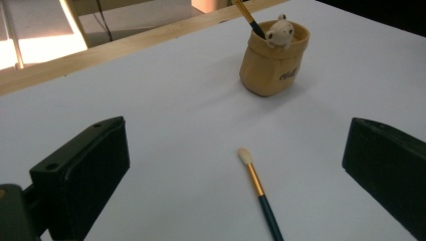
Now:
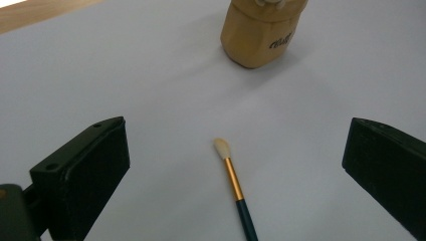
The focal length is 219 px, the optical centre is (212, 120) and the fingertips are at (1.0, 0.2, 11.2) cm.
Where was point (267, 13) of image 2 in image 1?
[276, 53]
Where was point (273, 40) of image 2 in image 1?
[282, 73]
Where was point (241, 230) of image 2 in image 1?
[264, 222]
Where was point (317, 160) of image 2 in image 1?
[326, 167]
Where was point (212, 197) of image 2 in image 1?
[238, 194]
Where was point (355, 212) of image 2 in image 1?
[362, 211]
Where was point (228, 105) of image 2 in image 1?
[248, 124]
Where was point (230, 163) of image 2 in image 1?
[252, 167]
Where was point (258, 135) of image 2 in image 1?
[274, 146]
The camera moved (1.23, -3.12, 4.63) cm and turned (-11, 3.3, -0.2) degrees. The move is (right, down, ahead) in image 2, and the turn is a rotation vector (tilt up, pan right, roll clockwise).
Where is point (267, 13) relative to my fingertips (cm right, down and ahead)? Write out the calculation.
Same point in image 1: (276, 53)
Lens distortion: small
Corrected for the turn = (276, 53) rotated by (11, -3.3, 0.2) degrees = (267, 5)
Shift in y = 5 - 13 = -8 px, too small to triangulate
Depth by eye: about 19.5 cm
Right of the camera = (x - centre x) * depth / focal length = (267 - 212) * 19.5 / 219 = 4.9 cm
Down from the camera = (y - centre y) * depth / focal length = (13 - 120) * 19.5 / 219 = -9.5 cm
Offset = (right, down, depth) - fingertips = (4.9, -9.5, 19.5) - (1.0, 0.2, 11.2) = (3.9, -9.7, 8.3) cm
Between the fingers? no
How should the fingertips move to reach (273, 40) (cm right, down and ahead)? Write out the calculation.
Same point in image 1: (282, 73)
Lens distortion: small
Corrected for the turn = (282, 73) rotated by (11, -3.3, 0.2) degrees = (272, 28)
Shift in y = 28 - 40 = -12 px
Pixels from centre = 28 - 120 = -92 px
Depth = (focal length * move down - pixels from centre * move ahead) / shift = (219 * (-3.12) - (-92) * 4.63) / (-12) = (-683.28 - (-425.96)) / (-12) = -257.32 / (-12) = 21.4 cm
Right of the camera = (x - centre x) * depth / focal length = (273 - 212) * 21.4 / 219 = 6.0 cm
Down from the camera = (y - centre y) * depth / focal length = (40 - 120) * 21.4 / 219 = -7.8 cm
Offset = (right, down, depth) - fingertips = (6.0, -7.8, 21.4) - (1.0, 0.2, 11.2) = (5.0, -8.0, 10.2) cm
Between the fingers? no
